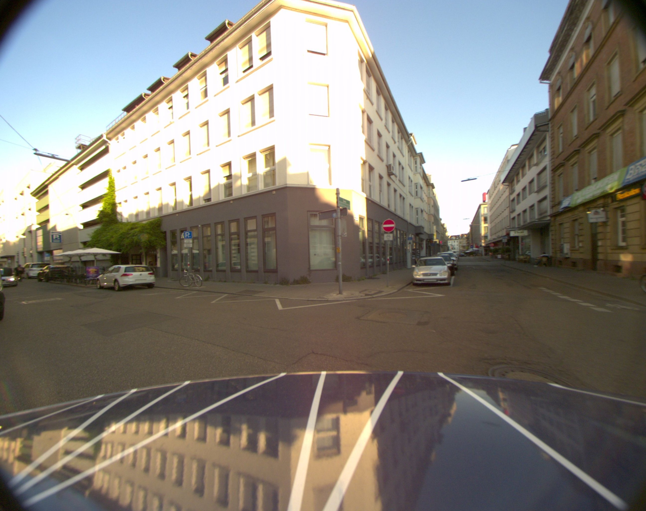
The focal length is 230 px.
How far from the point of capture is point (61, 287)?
1621cm

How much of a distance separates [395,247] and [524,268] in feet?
39.5

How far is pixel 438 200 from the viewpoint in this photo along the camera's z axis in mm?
65122

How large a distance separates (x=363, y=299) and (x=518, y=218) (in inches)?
1374

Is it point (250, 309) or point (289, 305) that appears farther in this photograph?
point (289, 305)

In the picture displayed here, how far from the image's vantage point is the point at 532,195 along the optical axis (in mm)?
24958

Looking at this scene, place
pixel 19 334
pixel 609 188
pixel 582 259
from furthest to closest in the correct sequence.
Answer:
pixel 582 259 → pixel 609 188 → pixel 19 334

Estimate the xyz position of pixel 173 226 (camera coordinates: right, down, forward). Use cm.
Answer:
(-1169, -240, 1756)

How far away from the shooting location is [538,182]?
76.0 feet

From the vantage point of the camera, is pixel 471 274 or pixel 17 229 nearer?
pixel 471 274

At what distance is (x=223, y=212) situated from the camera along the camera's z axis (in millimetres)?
14302

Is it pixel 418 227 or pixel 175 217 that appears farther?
pixel 418 227

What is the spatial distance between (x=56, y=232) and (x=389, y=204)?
150ft

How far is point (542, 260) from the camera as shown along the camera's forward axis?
792 inches

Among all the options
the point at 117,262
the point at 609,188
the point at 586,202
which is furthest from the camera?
the point at 117,262

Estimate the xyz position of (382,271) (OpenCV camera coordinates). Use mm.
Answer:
(4444, 1016, 17210)

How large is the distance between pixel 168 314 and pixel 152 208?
16489mm

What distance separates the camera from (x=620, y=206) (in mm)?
11341

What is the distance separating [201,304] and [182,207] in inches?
457

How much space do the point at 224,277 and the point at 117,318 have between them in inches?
304

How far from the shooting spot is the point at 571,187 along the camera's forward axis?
16385 mm

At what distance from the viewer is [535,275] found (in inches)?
610

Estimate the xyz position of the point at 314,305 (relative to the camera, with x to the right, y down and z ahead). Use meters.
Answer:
(-0.35, 1.69, 8.17)
